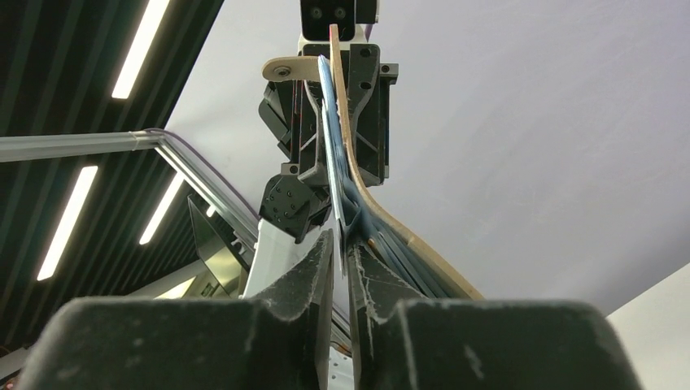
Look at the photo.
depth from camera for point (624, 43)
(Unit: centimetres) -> It's 51.0 centimetres away.
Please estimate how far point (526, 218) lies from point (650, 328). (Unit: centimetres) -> The distance is about 22.0 centimetres.
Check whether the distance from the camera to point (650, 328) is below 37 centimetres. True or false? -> False.
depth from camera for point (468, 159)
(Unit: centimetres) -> 62.7 centimetres from the camera.
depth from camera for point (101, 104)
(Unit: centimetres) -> The depth is 211.4 centimetres.
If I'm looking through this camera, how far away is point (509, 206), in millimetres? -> That's 619 millimetres.
